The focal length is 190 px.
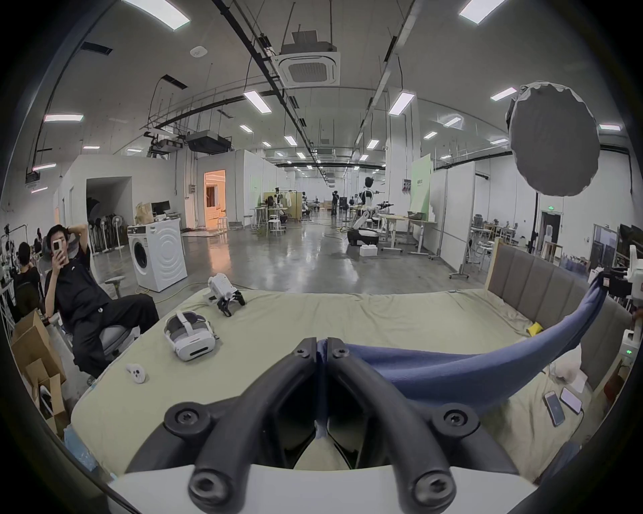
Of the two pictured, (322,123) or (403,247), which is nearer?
(403,247)

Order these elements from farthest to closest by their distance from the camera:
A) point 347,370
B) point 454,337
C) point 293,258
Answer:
1. point 293,258
2. point 454,337
3. point 347,370

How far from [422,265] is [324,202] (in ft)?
15.75

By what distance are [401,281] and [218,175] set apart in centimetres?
722.5

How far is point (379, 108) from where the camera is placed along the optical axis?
4.92 meters

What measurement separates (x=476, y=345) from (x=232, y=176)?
24.768 feet

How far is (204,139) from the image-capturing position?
465.8 centimetres

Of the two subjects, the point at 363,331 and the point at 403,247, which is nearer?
the point at 363,331

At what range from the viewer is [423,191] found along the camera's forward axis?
348.1 centimetres

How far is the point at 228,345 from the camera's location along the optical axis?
0.63m

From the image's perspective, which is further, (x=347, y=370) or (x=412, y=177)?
(x=412, y=177)

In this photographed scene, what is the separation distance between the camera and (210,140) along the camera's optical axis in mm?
4840

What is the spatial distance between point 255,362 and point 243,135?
792.4cm

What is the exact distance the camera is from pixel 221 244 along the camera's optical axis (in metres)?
4.24

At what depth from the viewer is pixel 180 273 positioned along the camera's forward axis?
7.000 feet

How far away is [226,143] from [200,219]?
3.08 metres

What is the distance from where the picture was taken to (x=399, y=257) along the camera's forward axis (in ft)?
11.56

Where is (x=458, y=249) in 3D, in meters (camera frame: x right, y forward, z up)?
(2.199, 2.561, 0.135)

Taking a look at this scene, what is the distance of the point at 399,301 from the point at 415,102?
6918mm

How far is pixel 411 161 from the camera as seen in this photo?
16.654ft

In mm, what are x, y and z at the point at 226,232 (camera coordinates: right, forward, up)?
(-3180, 5817, 850)

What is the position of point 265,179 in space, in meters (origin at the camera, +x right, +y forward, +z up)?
(-2.232, 6.926, 3.109)

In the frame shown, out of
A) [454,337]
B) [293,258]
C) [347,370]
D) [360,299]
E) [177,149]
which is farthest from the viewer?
[177,149]
